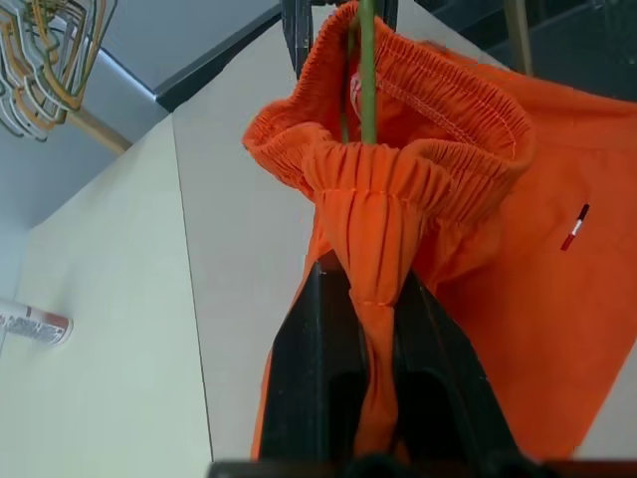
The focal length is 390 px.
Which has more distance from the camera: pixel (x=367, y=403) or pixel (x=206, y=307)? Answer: Pixel (x=206, y=307)
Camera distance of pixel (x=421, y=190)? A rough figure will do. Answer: 3in
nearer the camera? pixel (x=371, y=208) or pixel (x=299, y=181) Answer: Pixel (x=371, y=208)
